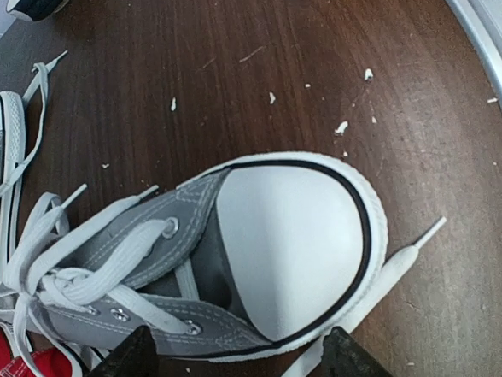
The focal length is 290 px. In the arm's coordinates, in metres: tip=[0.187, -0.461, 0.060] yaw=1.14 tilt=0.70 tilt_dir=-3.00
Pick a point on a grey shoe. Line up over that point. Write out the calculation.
Grey shoe: at (241, 264)
Going straight down, the gripper lands at: (247, 337)
Gap right in the image ≈ 0.000 m
Gap up in the image ≈ 0.029 m
Image right, in the arm's axes = (cos(yaw), sin(yaw)) = (cos(1.14), sin(1.14)) = (0.418, 0.909)
Image up, in the arm's axes = (-sin(yaw), cos(yaw)) = (-0.909, 0.418)
Move = gap right × image right + gap up × image up = 0.000 × (0.418, 0.909) + 0.029 × (-0.909, 0.418) = (-0.026, 0.012) m
Target = tip + move = (0.187, -0.461) + (-0.026, 0.012) = (0.161, -0.449) m
Distance to move = √((-0.026)² + 0.012²) = 0.029 m
Lined up to begin with (within 0.02 m)? 0.029 ≥ 0.02, so no
